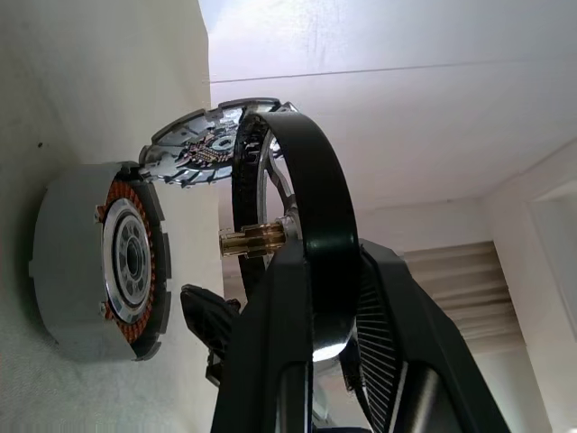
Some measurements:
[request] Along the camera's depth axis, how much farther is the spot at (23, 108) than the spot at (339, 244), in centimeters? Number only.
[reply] 4.9
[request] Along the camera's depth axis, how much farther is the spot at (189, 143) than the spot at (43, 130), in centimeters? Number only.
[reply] 2.8
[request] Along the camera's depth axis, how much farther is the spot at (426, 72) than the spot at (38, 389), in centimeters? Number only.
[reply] 81.0
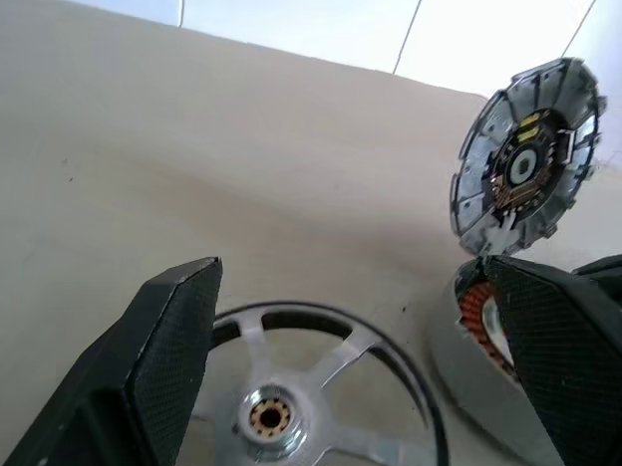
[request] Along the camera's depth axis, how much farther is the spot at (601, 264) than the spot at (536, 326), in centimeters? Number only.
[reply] 12.6
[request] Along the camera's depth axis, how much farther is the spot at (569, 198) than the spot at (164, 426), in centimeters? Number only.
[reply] 12.8
